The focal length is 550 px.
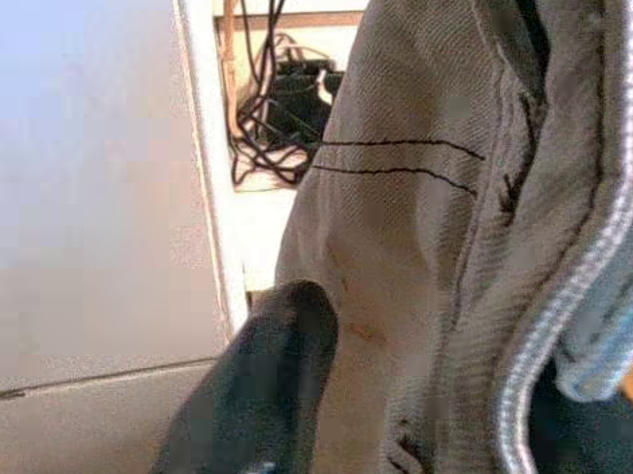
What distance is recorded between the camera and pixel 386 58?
10.8 centimetres

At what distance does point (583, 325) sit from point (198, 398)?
0.150 feet

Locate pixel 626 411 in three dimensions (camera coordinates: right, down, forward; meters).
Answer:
(0.035, 0.019, 0.059)

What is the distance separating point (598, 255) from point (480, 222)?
0.67 inches

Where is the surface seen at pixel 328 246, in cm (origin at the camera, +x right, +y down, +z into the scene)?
(0.3, 0.2, 12.7)

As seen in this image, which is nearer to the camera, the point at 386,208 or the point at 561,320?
the point at 561,320

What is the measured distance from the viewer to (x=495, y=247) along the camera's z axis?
0.062 m

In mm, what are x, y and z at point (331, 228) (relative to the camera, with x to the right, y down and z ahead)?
(3, -2, 125)

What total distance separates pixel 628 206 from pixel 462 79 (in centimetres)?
4.6

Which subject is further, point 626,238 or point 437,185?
point 437,185

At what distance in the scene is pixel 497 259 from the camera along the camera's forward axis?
0.061 m

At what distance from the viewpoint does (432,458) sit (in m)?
0.069

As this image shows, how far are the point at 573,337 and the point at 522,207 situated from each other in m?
0.015

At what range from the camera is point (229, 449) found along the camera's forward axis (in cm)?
6.1

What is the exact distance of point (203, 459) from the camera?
6.1cm

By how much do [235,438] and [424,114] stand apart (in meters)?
0.067

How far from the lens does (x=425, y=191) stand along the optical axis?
10.2 centimetres

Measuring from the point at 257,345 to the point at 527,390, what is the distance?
0.036 metres

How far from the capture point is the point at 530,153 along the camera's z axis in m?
0.061

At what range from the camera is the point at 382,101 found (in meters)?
0.110

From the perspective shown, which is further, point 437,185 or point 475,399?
point 437,185
